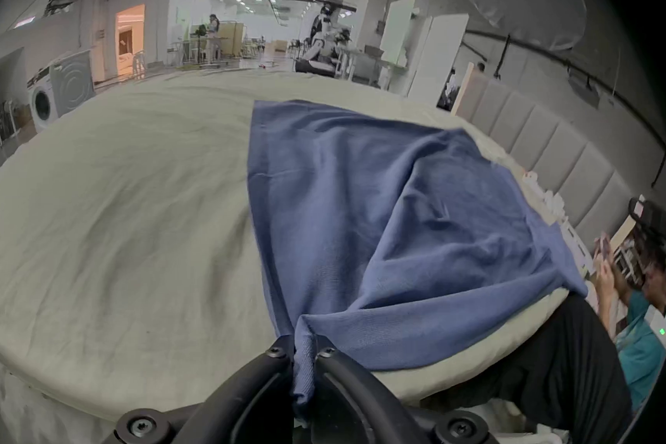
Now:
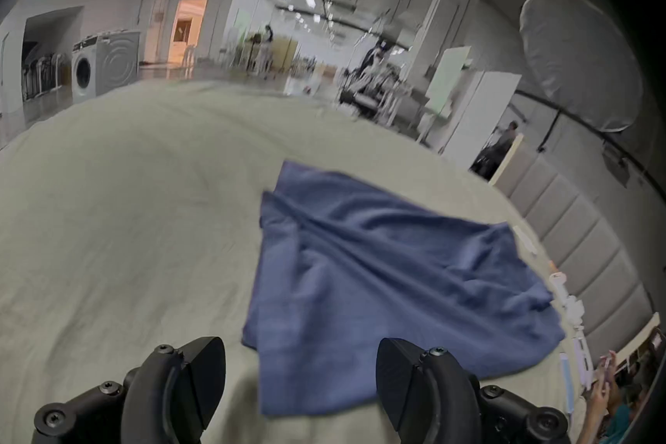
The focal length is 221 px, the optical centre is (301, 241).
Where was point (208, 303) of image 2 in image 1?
[222, 165]
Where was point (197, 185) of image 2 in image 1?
[195, 122]
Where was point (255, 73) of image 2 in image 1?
[207, 63]
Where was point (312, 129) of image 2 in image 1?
[273, 85]
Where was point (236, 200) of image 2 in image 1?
[227, 123]
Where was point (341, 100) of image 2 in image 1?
[297, 70]
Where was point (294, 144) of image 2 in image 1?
[261, 94]
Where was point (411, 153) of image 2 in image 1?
[366, 92]
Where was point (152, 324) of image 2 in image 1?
[182, 183]
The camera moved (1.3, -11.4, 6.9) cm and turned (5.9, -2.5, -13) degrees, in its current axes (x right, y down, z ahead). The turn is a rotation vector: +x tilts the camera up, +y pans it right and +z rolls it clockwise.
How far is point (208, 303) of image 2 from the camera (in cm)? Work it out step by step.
Same point in image 1: (222, 165)
Lens distortion: too large to triangulate
Depth ≈ 14.5 cm
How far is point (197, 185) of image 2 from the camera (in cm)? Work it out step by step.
Same point in image 1: (195, 122)
Lens distortion: too large to triangulate
Depth ≈ 22.5 cm
